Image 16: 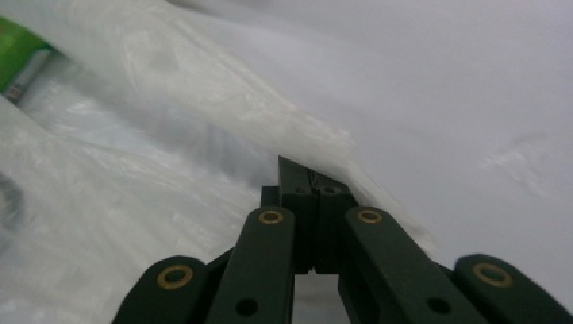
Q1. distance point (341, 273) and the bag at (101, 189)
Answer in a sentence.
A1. The distance separating point (341, 273) and the bag at (101, 189) is roughly 9.1 centimeters.

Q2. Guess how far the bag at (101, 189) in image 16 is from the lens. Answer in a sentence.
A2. From where the picture was taken, the bag at (101, 189) in image 16 is about 10.9 centimeters away.

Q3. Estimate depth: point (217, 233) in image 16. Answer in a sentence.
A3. The image puts point (217, 233) in image 16 at a depth of 9.7 centimeters.

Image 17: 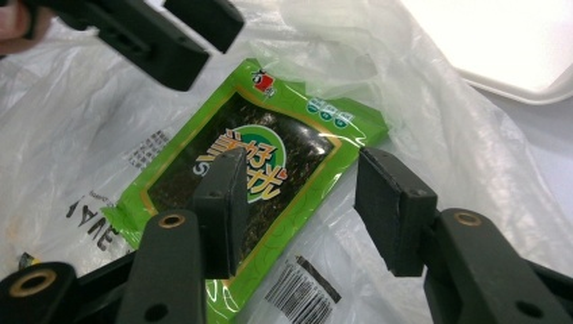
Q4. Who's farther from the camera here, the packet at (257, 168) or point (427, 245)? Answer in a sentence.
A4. Of the packet at (257, 168) and point (427, 245), the one sitting further away is the packet at (257, 168).

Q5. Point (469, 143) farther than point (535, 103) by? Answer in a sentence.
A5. The difference in camera distance, point (469, 143) minus point (535, 103), is 2.3 centimeters.

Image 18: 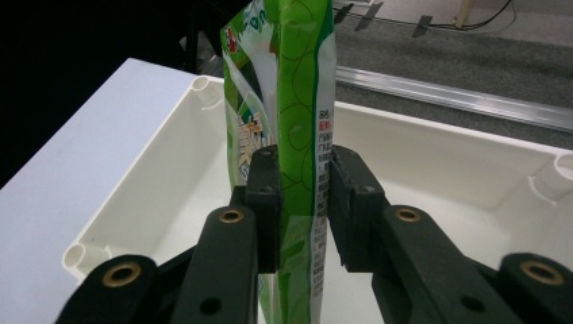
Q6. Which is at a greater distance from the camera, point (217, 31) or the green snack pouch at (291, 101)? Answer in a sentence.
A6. Between point (217, 31) and the green snack pouch at (291, 101), the object deeper in the scene is point (217, 31).

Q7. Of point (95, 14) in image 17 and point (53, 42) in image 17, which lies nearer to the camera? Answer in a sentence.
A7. Comparing point (95, 14) in image 17 and point (53, 42) in image 17, the smaller distance from the camera belongs to point (95, 14) in image 17.

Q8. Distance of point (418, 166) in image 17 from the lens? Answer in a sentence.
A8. Point (418, 166) in image 17 is at a depth of 16.1 centimeters.

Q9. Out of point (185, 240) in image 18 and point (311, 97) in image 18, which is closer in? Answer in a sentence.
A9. Of point (185, 240) in image 18 and point (311, 97) in image 18, the camera is closer to point (311, 97) in image 18.

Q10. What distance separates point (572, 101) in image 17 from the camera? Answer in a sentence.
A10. Point (572, 101) in image 17 lies at roughly 15.6 centimeters from the camera.

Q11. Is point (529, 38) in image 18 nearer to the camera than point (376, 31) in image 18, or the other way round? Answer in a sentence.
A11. Of point (376, 31) in image 18 and point (529, 38) in image 18, the lower depth value goes to point (529, 38) in image 18.

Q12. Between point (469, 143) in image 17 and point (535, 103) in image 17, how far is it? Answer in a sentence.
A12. The 3D distance between point (535, 103) in image 17 and point (469, 143) in image 17 comes to 3.3 centimeters.

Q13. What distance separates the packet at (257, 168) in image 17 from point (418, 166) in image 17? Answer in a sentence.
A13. Going straight from the packet at (257, 168) in image 17 to point (418, 166) in image 17 covers 9.0 centimeters.

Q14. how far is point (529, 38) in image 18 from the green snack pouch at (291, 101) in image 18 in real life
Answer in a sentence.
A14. A straight line from the green snack pouch at (291, 101) in image 18 to point (529, 38) in image 18 would be 149.5 centimeters long.

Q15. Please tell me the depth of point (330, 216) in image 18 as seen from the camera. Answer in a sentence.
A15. Point (330, 216) in image 18 appears at a camera distance of 9.1 centimeters.

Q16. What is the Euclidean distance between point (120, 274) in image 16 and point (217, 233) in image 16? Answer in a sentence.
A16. Taking depth into account, point (120, 274) in image 16 and point (217, 233) in image 16 are 3.6 centimeters apart.

